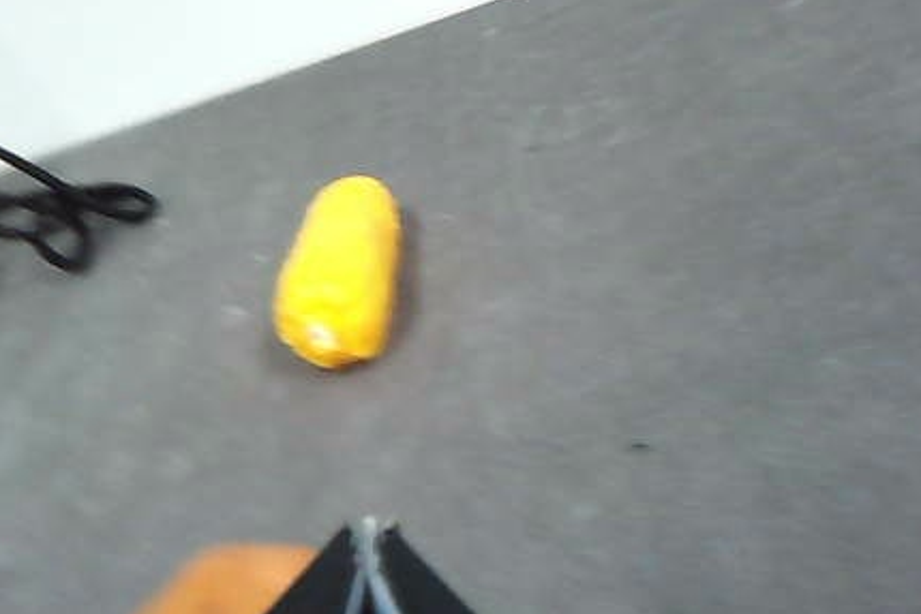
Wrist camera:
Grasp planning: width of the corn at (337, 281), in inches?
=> Maybe 1.8 in.
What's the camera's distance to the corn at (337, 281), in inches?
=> Approximately 15.1 in.
